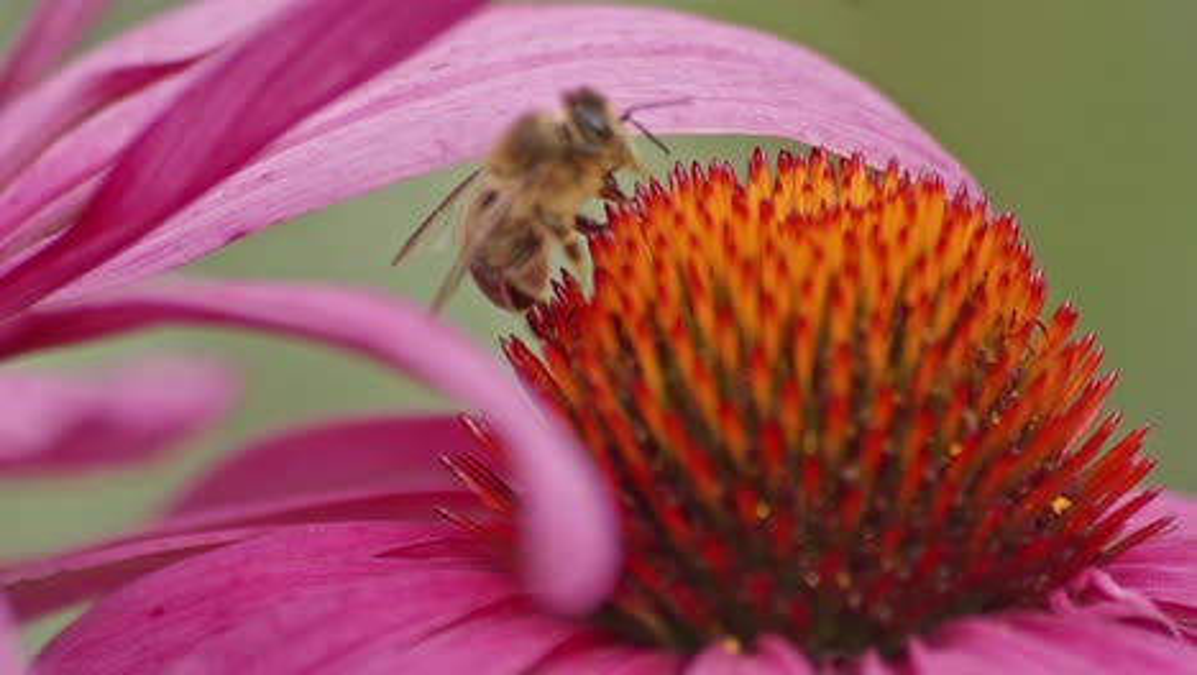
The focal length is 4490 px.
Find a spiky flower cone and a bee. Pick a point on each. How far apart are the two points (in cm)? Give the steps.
Spiky flower cone: at (829, 412), depth: about 21.2 cm
Bee: at (535, 198), depth: about 22.1 cm
Gap in the image plane: about 1.7 cm
Depth gap = 22.1 - 21.2 = 0.9 cm
Straight-line distance = sqrt(gap in the image plane^2 + depth gap^2) = sqrt(1.7^2 + 0.9^2) = 1.9 cm
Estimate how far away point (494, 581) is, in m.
0.21
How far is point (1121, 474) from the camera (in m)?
0.22
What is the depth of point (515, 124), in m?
0.22
